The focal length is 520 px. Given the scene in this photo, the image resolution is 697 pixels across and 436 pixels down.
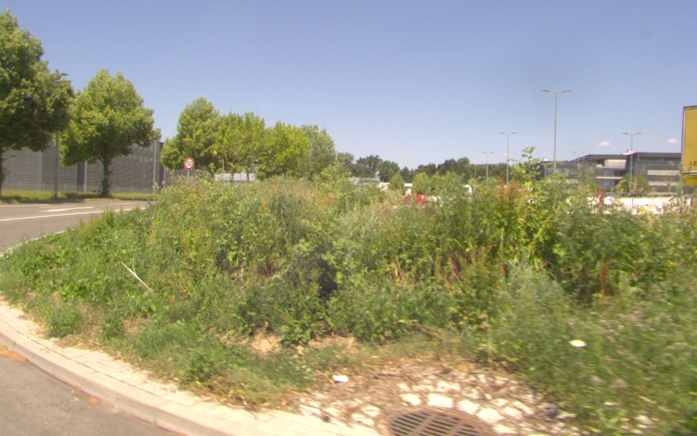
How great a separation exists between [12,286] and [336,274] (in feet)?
14.9

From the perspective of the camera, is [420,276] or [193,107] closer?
[420,276]

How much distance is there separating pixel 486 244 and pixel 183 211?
6.92 metres

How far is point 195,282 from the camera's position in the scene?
774 centimetres

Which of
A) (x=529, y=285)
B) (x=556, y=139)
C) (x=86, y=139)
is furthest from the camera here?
(x=556, y=139)

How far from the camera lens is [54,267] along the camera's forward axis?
9628 millimetres

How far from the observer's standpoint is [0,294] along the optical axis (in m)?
7.23

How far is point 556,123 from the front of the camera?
47254mm

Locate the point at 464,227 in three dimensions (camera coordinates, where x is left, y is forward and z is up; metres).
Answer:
(-1.56, 7.21, -0.12)

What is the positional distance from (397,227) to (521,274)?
189 cm

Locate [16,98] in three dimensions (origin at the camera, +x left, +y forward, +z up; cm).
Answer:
(1787, 2674, 619)

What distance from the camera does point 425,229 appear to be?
8.39 m

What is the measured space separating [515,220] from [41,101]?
2831cm

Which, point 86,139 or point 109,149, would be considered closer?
point 86,139

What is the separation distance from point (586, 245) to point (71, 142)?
120 ft

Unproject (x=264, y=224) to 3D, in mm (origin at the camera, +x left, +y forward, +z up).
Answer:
(1311, 8073, -90)

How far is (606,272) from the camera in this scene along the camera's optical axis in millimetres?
5458

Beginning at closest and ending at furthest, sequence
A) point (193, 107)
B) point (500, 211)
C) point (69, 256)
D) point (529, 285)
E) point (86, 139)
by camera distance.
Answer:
point (529, 285), point (500, 211), point (69, 256), point (86, 139), point (193, 107)

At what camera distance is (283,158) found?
61823 millimetres

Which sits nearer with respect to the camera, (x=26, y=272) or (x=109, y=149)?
(x=26, y=272)

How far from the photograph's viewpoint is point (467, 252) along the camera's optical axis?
725 cm

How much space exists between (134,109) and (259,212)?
109 feet

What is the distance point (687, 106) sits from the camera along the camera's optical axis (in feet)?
33.5
